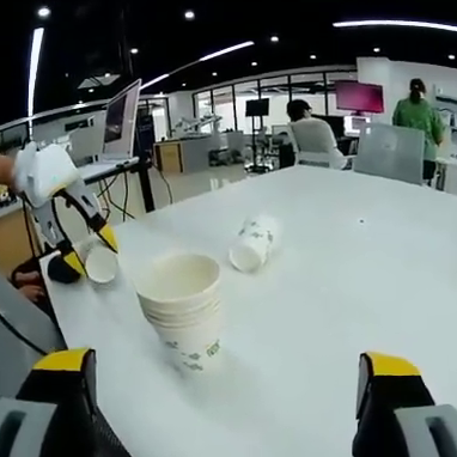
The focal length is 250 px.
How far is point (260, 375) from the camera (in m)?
0.219
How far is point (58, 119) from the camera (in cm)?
438.8
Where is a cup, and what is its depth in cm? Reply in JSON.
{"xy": [254, 245], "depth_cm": 37.1}
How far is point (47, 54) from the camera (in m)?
2.408
